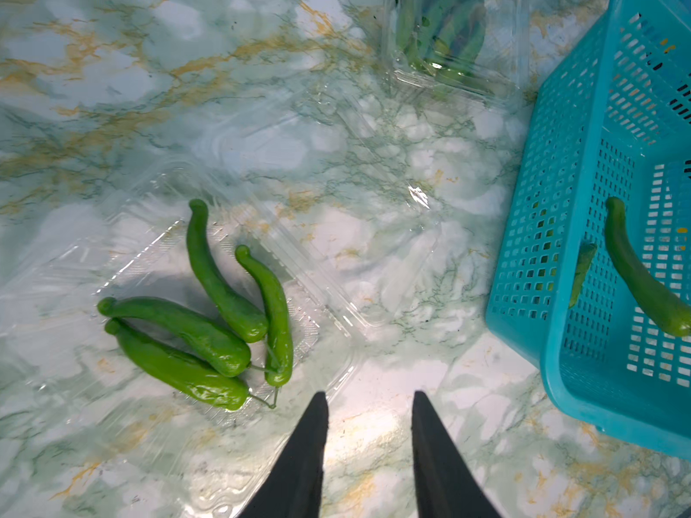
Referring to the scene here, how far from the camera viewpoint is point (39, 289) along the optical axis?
0.202m

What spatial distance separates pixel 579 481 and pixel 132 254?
476mm

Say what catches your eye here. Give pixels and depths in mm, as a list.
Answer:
- container [308,314]: 245 mm

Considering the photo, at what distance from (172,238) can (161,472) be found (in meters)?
0.153

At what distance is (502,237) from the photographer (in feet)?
0.972

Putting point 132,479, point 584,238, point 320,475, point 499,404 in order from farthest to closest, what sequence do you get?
1. point 584,238
2. point 499,404
3. point 132,479
4. point 320,475

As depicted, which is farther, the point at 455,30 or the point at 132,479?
the point at 455,30

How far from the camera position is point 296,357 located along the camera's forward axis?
0.795ft

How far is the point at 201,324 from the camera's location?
0.203 metres

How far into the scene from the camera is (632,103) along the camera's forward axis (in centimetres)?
30.4

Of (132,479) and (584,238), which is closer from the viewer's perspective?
(132,479)

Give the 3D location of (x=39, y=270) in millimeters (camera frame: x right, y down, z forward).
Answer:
(-198, 6, 202)

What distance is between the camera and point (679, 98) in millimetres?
285

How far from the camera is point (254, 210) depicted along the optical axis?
236 mm

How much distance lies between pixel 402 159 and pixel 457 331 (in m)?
0.164

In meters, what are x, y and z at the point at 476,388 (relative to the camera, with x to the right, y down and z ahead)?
(0.128, 0.118, 0.282)

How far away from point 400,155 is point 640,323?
0.339m

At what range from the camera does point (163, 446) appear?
8.60 inches
